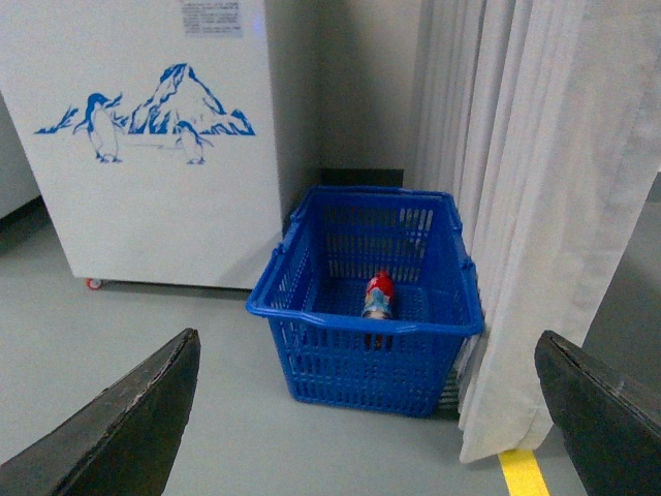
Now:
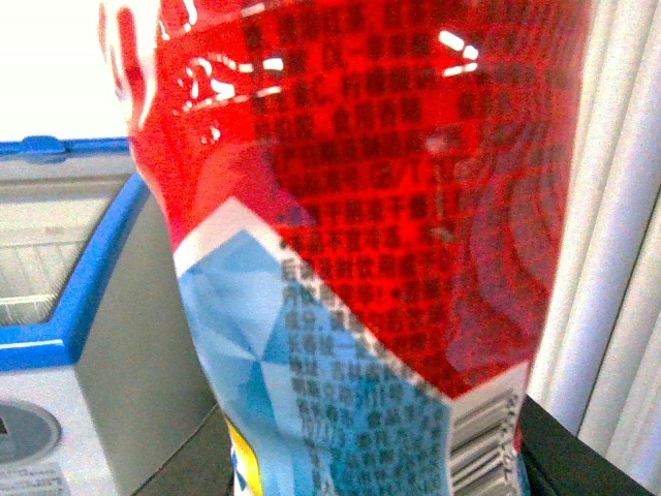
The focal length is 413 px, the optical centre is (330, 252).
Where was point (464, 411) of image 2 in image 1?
moved
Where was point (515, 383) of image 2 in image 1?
moved
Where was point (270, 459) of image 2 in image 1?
moved
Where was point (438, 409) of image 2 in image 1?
moved
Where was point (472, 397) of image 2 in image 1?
moved
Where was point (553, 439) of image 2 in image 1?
on the gripper
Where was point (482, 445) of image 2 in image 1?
moved
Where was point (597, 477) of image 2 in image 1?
on the gripper
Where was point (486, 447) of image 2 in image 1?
moved
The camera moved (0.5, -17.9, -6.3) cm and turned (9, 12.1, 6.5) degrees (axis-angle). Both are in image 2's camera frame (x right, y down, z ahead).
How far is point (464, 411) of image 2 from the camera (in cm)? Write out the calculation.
Same point in image 1: it moved, so can't triangulate
Estimated depth ≈ 6.4 cm
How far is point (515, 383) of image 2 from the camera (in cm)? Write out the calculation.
Same point in image 1: it moved, so can't triangulate
Estimated depth ≈ 6.9 cm
